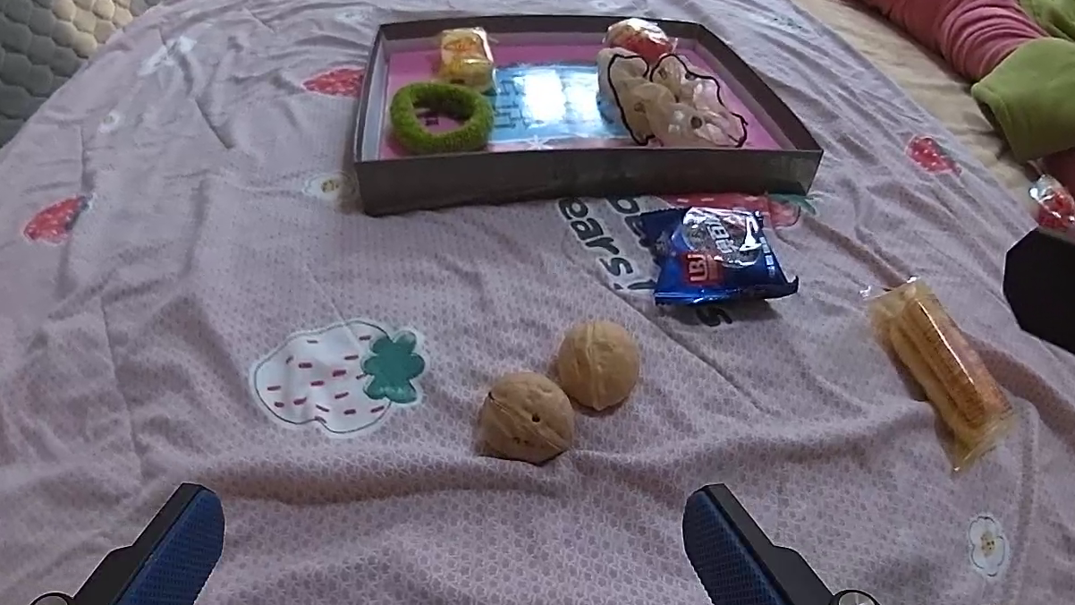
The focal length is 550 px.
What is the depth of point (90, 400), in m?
0.222
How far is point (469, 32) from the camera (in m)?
0.417
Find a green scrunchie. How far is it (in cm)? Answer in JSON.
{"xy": [454, 101], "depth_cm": 36.8}
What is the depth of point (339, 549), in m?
0.178
